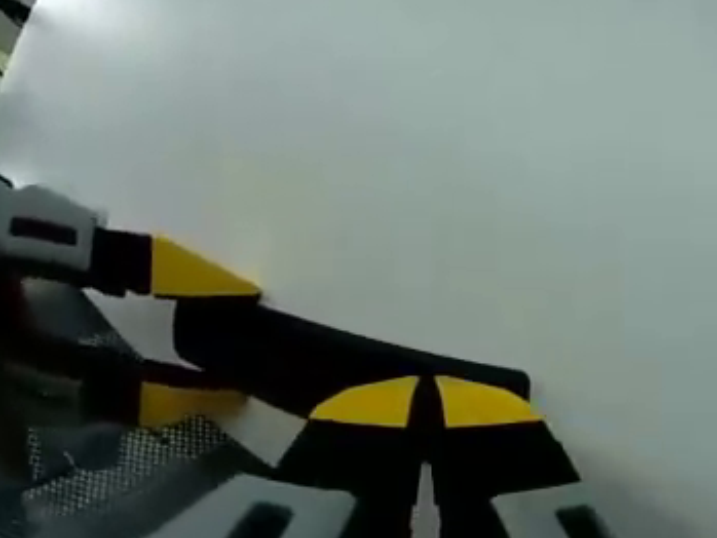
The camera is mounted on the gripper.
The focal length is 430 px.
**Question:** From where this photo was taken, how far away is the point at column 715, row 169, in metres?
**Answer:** 0.103

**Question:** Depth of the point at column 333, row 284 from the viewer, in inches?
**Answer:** 6.5

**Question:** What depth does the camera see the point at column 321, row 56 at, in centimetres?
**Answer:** 17.3

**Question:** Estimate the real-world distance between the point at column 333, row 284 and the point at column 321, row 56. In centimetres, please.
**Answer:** 9.8

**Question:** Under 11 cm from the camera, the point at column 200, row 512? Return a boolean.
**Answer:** True

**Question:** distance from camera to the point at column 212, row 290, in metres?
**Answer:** 0.164

